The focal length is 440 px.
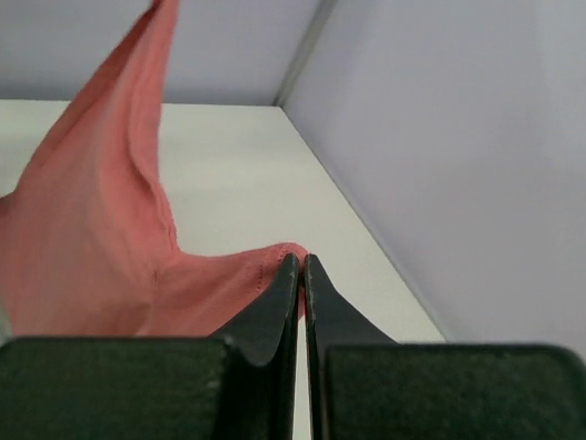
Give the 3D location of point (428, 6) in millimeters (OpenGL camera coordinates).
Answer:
(271, 427, -844)

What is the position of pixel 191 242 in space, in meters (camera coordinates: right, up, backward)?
(-0.181, -0.041, -0.792)

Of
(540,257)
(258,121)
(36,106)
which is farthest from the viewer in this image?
(258,121)

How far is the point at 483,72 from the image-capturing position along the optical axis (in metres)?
0.779

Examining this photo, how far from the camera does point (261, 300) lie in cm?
10.2

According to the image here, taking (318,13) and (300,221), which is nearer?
(300,221)

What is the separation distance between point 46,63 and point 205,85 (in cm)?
34.6

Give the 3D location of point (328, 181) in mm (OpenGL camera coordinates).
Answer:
(89, 96, -1082)

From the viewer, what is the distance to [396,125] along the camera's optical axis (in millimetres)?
944

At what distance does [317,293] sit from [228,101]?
1115 mm

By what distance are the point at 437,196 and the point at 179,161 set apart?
1.775 feet

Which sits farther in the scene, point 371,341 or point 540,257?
point 540,257

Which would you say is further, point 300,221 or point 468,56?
point 300,221

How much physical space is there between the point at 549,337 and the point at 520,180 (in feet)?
0.925

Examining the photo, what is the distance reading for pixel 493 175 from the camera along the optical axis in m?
0.794

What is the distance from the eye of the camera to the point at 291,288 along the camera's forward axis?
11.1cm

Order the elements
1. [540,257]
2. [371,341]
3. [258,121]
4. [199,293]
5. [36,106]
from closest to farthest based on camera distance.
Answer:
[371,341] < [199,293] < [540,257] < [36,106] < [258,121]

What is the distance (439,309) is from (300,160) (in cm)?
48.1

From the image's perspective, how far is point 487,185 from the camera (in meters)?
0.804

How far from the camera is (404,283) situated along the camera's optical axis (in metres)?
0.957

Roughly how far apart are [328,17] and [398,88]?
283 millimetres

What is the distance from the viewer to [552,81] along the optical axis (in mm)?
693

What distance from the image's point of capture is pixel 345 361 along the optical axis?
0.033 meters
